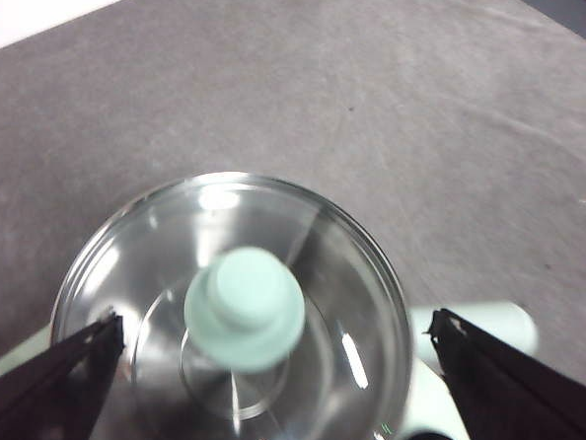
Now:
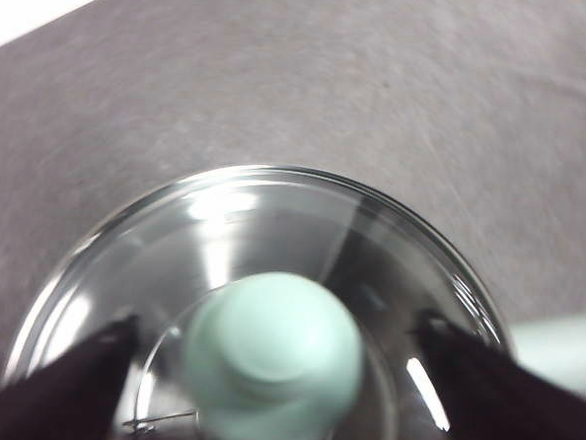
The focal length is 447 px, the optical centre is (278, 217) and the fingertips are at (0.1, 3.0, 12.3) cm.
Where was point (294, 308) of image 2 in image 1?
[262, 271]
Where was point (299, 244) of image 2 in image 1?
[268, 235]
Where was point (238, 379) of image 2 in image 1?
[222, 311]
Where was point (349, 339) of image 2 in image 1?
[298, 298]
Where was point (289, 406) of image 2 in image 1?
[255, 336]
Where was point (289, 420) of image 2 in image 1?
[255, 345]
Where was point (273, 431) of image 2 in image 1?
[244, 352]
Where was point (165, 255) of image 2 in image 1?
[169, 234]
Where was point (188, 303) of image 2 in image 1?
[180, 275]
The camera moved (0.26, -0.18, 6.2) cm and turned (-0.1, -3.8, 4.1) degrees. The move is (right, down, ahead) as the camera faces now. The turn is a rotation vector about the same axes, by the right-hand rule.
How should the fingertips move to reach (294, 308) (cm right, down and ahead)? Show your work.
Same point in image 1: (262, 271)
Lens distortion: small
With the camera's turn undone = (262, 271) rotated by (0.1, 3.8, -4.1) degrees = (296, 270)
Parallax in y = 270 - 308 = -38 px
Pixels from centre = 270 - 217 = 53 px
Depth = (focal length * move down - pixels from centre * move ahead) / parallax = (447 * (-0.18) - 53 * 6.2) / (-38) = (-80.46 - 328.6) / (-38) = -409.06 / (-38) = 10.8 cm
Right of the camera = (x - centre x) * depth / focal length = (294 - 278) * 10.8 / 447 = 0.4 cm
Down from the camera = (y - centre y) * depth / focal length = (308 - 217) * 10.8 / 447 = 2.2 cm
From the fingertips = (right, down, depth) - fingertips = (0.4, 2.2, 10.8) - (0.1, 3.0, 12.3) = (0.3, -0.8, -1.5) cm
Is that point where the fingertips would close? maybe
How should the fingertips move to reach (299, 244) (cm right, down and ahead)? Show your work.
Same point in image 1: (268, 235)
Lens distortion: small
With the camera's turn undone = (268, 235) rotated by (0.1, 3.8, -4.1) degrees = (299, 234)
Parallax in y = 234 - 244 = -10 px
Pixels from centre = 234 - 217 = 17 px
Depth = (focal length * move down - pixels from centre * move ahead) / parallax = (447 * (-0.18) - 17 * 6.2) / (-10) = (-80.46 - 105.4) / (-10) = -185.86 / (-10) = 18.6 cm
Right of the camera = (x - centre x) * depth / focal length = (299 - 278) * 18.6 / 447 = 0.9 cm
Down from the camera = (y - centre y) * depth / focal length = (244 - 217) * 18.6 / 447 = 1.1 cm
From the fingertips = (right, down, depth) - fingertips = (0.9, 1.1, 18.6) - (0.1, 3.0, 12.3) = (0.8, -1.9, 6.3) cm
Is that point where the fingertips would close? no
